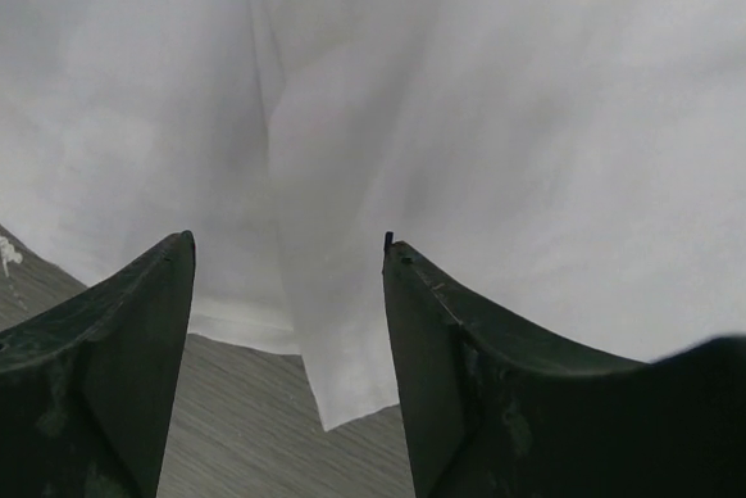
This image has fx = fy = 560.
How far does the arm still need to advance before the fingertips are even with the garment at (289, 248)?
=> 1.5 centimetres.
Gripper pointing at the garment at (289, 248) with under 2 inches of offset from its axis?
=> Yes.
